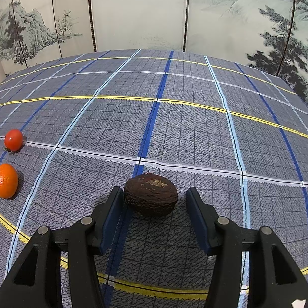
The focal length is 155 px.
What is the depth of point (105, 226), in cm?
7.2
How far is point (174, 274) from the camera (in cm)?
8.5
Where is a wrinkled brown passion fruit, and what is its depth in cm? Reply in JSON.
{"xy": [151, 194], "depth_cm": 10.3}
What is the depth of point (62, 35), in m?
0.719
